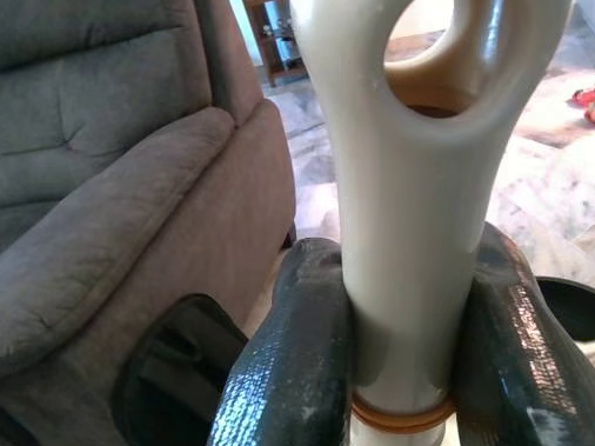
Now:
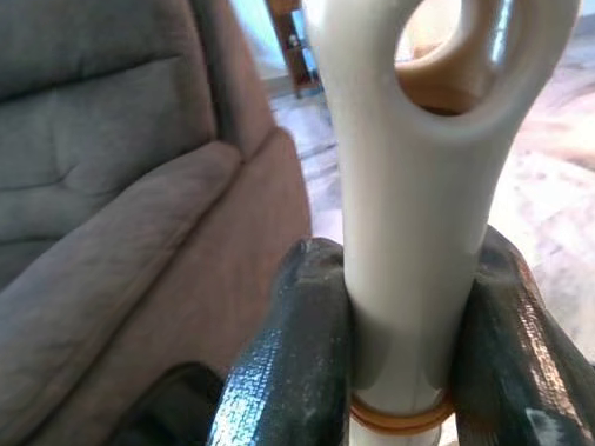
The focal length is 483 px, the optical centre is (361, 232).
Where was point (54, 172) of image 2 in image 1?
[60, 135]
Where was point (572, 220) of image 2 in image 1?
[530, 186]
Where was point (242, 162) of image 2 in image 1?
[236, 127]
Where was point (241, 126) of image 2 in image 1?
[234, 94]
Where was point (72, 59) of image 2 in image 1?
[80, 28]
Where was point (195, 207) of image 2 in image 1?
[198, 161]
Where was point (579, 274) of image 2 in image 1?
[535, 230]
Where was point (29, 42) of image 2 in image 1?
[39, 12]
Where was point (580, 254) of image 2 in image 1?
[536, 214]
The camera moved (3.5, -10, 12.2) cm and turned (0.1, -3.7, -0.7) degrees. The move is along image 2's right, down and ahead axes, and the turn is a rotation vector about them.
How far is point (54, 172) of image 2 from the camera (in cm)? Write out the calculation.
Match in image 1: (60, 135)
Lens distortion: small
With the camera's turn undone = (60, 135) rotated by (-0.1, 3.7, 0.7) degrees = (103, 136)
Shift in x = 103 - 54 = 49 px
Pixels from centre = 103 - 361 = -258 px
Depth = (focal length * move right - pixels from centre * move ahead) / shift = (483 * 3.5 - (-258) * 12.2) / 49 = (1690.5 - (-3147.6)) / 49 = 4838.1 / 49 = 98.7 cm
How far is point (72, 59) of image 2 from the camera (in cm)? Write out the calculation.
Match in image 1: (80, 28)
Lens distortion: small
With the camera's turn undone = (80, 28) rotated by (-0.1, 3.7, 0.7) degrees = (123, 33)
Shift in x = 123 - 72 = 51 px
Pixels from centre = 123 - 361 = -238 px
Depth = (focal length * move right - pixels from centre * move ahead) / shift = (483 * 3.5 - (-238) * 12.2) / 51 = (1690.5 - (-2903.6)) / 51 = 4594.1 / 51 = 90.1 cm
